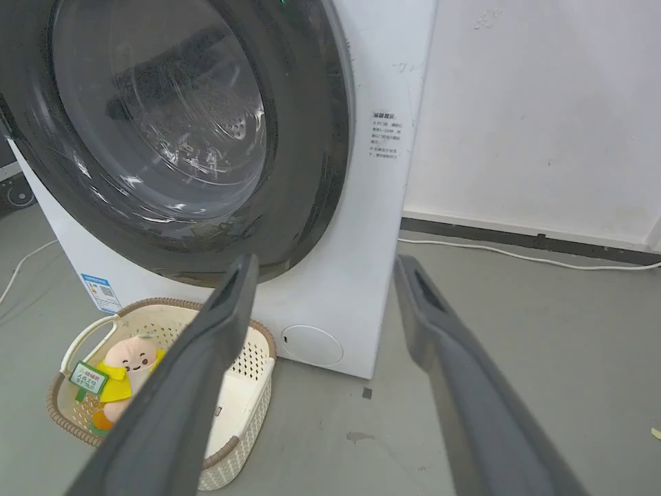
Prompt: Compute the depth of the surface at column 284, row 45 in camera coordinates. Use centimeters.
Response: About 28.9 centimeters.

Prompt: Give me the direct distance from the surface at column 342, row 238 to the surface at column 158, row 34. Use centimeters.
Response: About 33.3 centimeters, straight-line.

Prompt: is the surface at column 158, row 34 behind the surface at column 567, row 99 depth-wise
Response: No.

